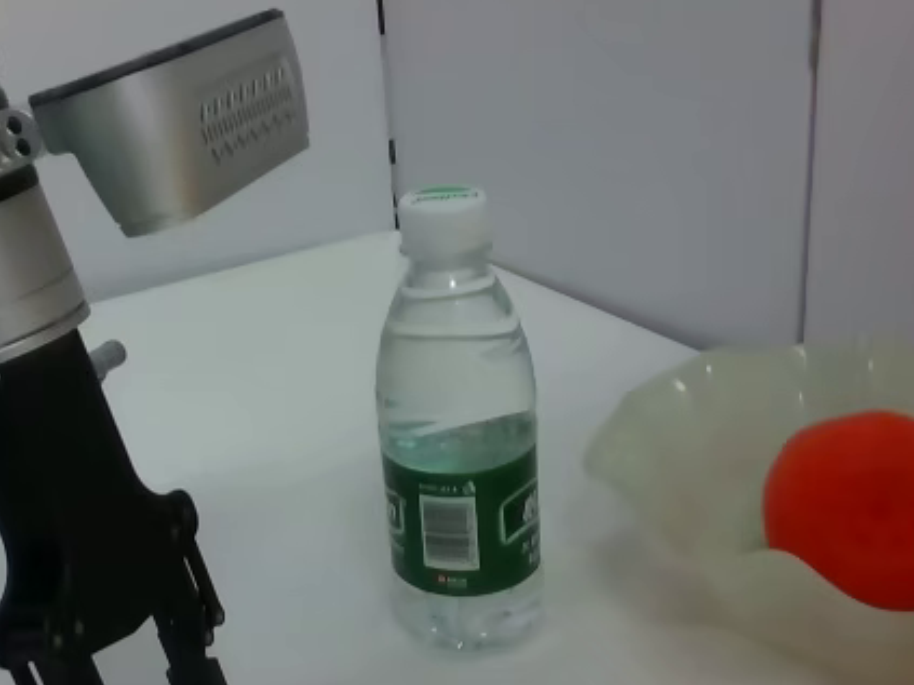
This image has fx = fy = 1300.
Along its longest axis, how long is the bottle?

approximately 17.9 centimetres

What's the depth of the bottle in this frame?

approximately 47.0 centimetres

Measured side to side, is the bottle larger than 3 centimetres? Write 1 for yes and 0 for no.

1

